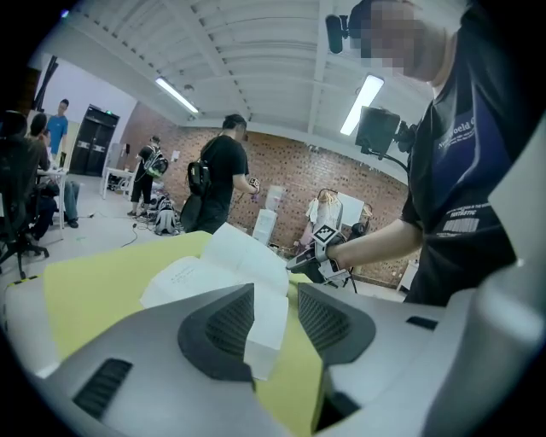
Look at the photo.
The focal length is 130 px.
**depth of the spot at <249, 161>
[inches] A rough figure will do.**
It's about 105 inches away.

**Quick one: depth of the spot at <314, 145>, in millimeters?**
2446 millimeters, roughly.

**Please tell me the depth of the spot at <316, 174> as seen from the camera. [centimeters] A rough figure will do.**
The camera is 250 centimeters from the spot at <316, 174>.

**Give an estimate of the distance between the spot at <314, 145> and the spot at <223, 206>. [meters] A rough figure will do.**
Best guess: 2.39 meters.

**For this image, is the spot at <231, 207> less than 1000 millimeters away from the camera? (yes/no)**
no

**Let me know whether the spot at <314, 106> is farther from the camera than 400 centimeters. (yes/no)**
no

